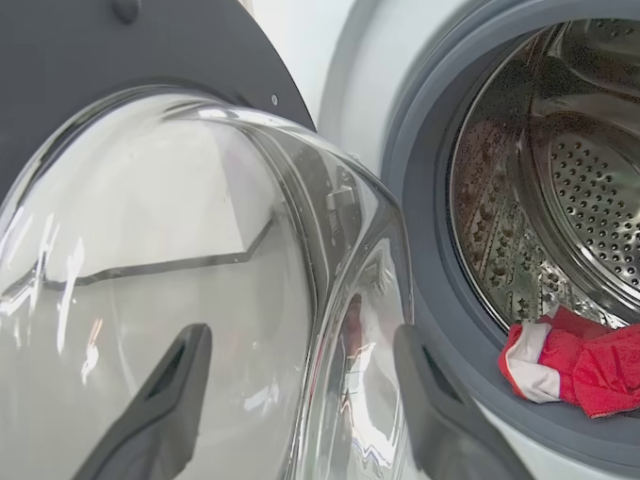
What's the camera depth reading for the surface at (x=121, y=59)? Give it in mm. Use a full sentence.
The range from the camera to the surface at (x=121, y=59) is 193 mm.
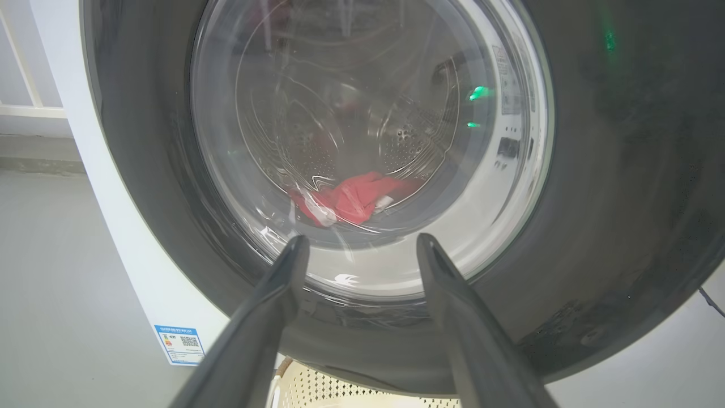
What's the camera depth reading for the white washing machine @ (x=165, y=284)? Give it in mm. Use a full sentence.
The range from the camera to the white washing machine @ (x=165, y=284) is 379 mm.
